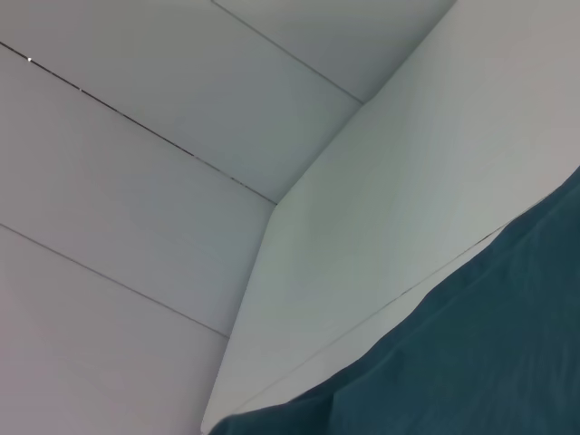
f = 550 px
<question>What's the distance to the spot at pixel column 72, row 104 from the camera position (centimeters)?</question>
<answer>The depth is 123.2 centimeters.</answer>
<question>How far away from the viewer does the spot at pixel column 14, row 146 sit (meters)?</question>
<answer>Close to 1.126 meters.</answer>
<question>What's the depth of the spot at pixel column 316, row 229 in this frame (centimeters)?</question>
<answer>Close to 98.5 centimeters.</answer>
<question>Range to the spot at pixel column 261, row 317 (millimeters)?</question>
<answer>Roughly 1012 millimeters from the viewpoint.</answer>
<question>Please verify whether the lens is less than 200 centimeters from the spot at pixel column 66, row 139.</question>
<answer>Yep</answer>
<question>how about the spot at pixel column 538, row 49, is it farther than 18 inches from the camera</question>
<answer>Yep</answer>
